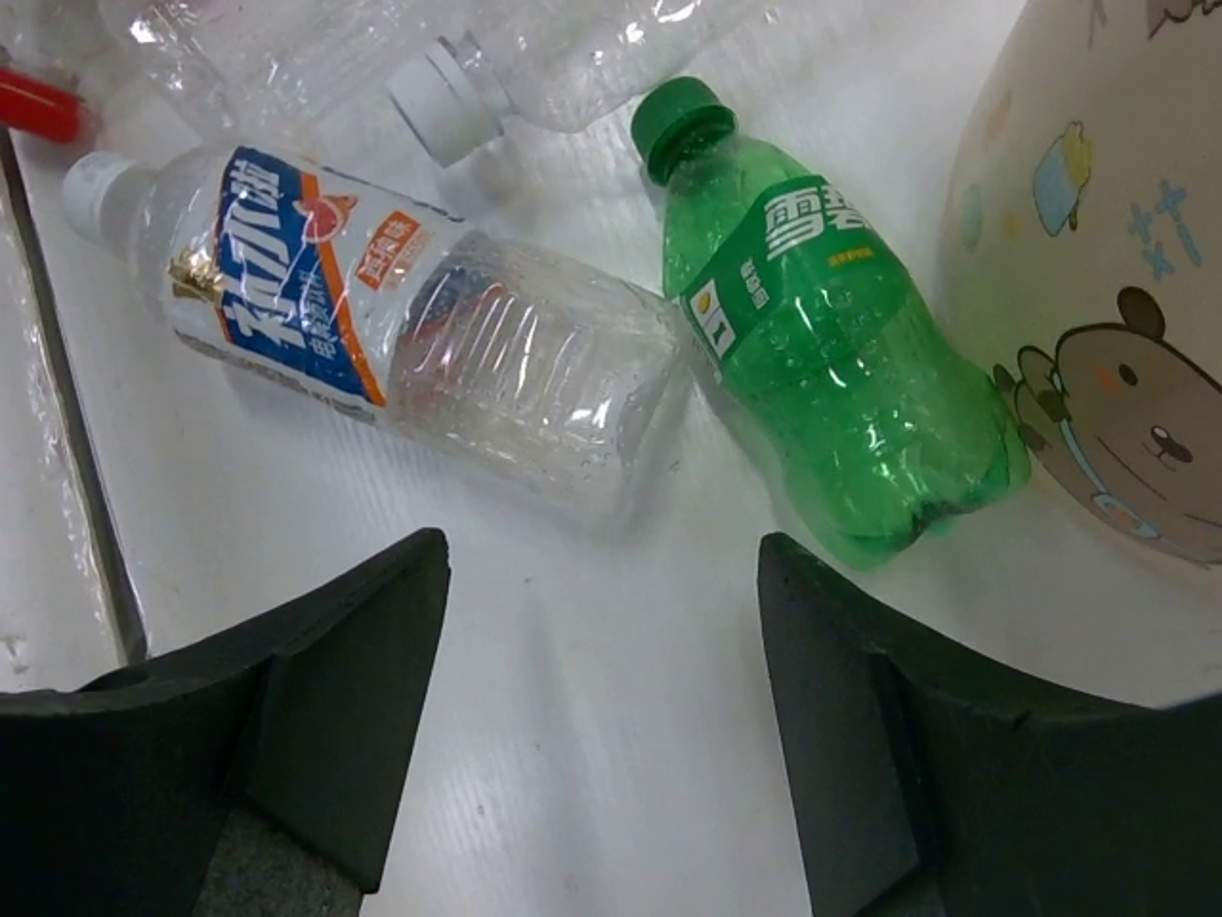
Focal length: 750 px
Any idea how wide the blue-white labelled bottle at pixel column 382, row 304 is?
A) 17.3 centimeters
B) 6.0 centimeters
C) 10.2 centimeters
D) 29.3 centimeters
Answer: B) 6.0 centimeters
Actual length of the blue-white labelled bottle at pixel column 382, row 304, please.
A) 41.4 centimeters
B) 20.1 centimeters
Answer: B) 20.1 centimeters
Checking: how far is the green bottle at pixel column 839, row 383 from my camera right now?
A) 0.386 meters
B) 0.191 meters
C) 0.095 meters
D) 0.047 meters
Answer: B) 0.191 meters
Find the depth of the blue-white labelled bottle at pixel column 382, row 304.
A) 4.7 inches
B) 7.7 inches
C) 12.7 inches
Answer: B) 7.7 inches
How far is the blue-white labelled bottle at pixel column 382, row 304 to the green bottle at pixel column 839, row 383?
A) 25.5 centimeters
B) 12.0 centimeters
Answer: B) 12.0 centimeters
